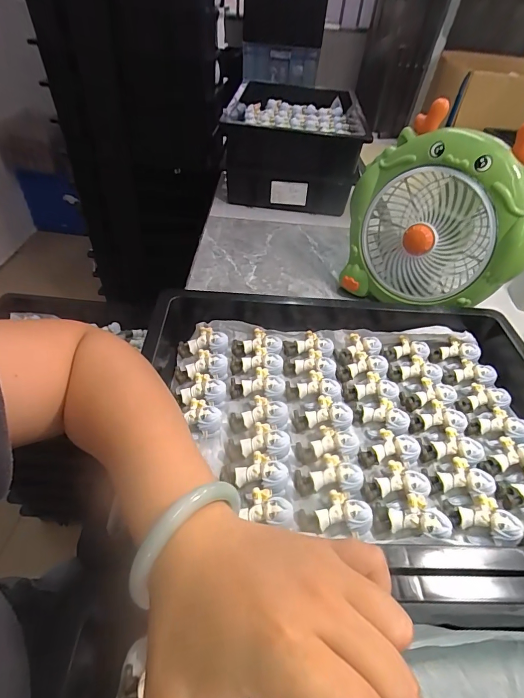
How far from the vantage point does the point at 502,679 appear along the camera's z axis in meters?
0.28

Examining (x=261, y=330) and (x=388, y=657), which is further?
(x=261, y=330)

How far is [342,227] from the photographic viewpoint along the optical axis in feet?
2.64

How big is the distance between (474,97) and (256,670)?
120.1 cm

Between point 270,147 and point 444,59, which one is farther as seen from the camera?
point 444,59

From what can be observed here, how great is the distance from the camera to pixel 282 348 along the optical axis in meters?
0.47

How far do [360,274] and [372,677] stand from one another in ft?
1.79

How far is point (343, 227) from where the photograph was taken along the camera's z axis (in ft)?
2.65

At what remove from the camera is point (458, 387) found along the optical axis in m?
0.45

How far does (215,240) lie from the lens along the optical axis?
0.73 m

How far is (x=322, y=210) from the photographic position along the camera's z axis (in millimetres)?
825

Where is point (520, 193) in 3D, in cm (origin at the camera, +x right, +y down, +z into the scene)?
(30.3, -18.1, 42.6)

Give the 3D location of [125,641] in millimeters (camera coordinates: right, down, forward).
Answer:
(-101, 216, 269)

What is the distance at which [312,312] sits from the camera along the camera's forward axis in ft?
1.66

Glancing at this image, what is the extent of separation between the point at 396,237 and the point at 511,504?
0.44 metres

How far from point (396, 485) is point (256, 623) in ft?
0.83

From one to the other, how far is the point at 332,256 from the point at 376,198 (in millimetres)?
197

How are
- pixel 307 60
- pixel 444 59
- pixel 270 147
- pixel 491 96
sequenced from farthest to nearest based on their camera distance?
1. pixel 307 60
2. pixel 444 59
3. pixel 491 96
4. pixel 270 147

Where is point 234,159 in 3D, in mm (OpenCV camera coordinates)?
(-60, -414, 795)

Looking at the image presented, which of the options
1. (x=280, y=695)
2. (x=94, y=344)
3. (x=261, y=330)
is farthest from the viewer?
(x=261, y=330)

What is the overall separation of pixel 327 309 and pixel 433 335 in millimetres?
141

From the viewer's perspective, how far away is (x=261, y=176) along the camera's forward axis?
801 millimetres

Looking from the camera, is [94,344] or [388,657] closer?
[388,657]
